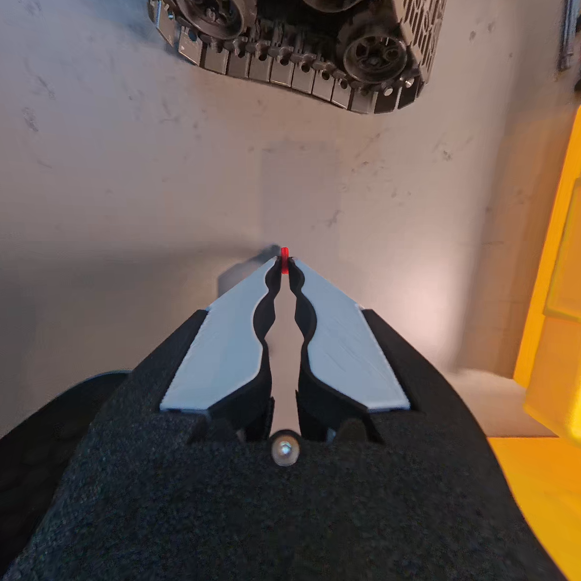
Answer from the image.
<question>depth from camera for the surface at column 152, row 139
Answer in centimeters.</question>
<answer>14.1 cm from the camera.</answer>
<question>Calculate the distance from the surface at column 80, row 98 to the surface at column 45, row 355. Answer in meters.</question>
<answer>I'd say 0.148 m.</answer>
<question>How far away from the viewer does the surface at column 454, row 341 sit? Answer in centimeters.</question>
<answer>18.1 cm or so.</answer>
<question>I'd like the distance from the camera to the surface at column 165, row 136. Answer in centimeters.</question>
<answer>About 14.1 cm from the camera.</answer>
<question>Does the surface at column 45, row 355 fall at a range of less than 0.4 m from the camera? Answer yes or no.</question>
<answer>yes</answer>
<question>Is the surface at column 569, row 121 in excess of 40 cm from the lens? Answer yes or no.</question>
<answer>no</answer>
